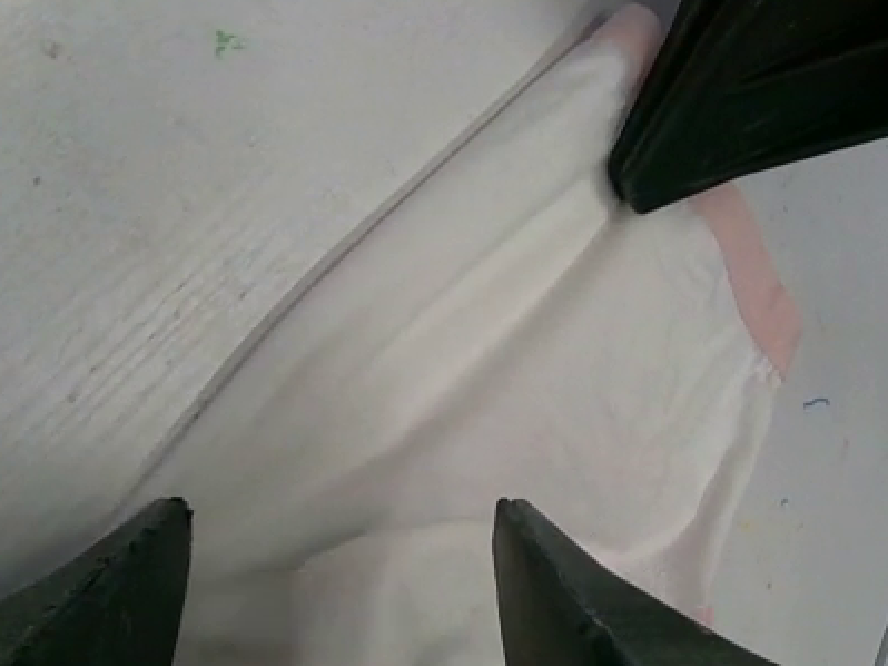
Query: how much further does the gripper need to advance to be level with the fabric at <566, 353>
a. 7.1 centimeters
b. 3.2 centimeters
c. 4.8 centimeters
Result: a
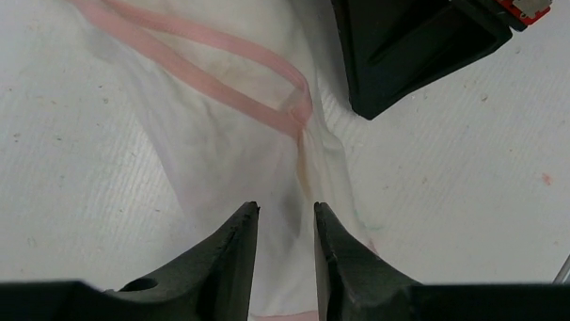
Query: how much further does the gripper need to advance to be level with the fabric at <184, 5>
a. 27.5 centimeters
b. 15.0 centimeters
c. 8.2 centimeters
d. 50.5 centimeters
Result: c
